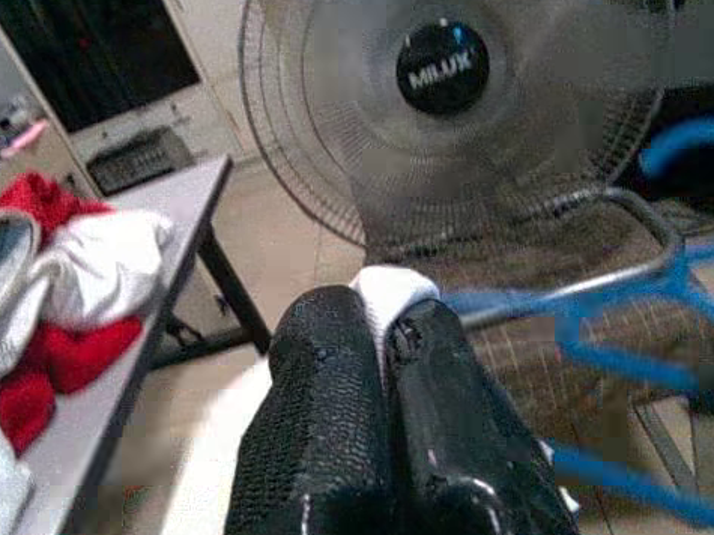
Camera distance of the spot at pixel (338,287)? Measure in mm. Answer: Looks like 90 millimetres.
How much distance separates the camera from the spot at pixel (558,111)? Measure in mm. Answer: Looks like 706 millimetres.
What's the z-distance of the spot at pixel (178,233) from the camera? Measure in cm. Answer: I'd say 59.8 centimetres.
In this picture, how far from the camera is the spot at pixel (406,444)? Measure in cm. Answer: 6.3 centimetres, roughly.
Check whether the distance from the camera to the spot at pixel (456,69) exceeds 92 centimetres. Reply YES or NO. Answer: NO
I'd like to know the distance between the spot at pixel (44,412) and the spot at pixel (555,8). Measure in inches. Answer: The distance is about 23.7 inches.
